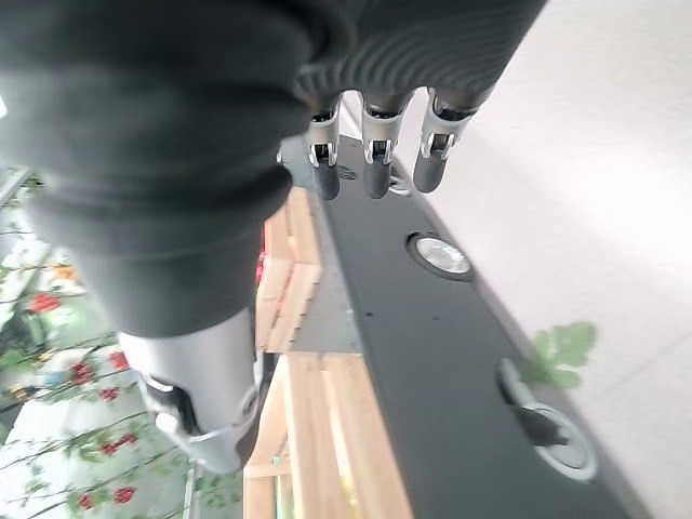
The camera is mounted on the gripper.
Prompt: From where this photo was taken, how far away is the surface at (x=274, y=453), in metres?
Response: 0.721 m.

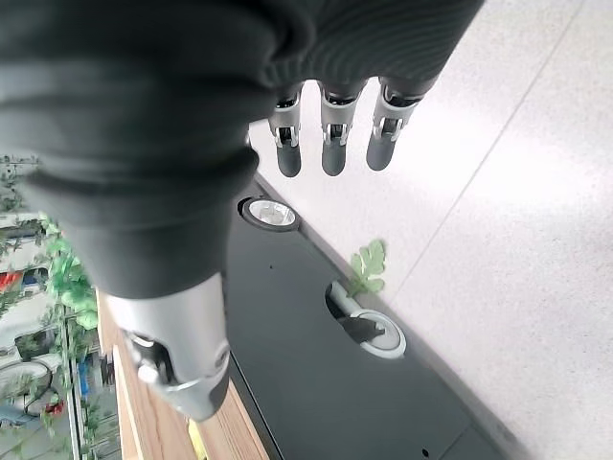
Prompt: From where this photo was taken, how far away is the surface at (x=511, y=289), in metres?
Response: 0.532 m.

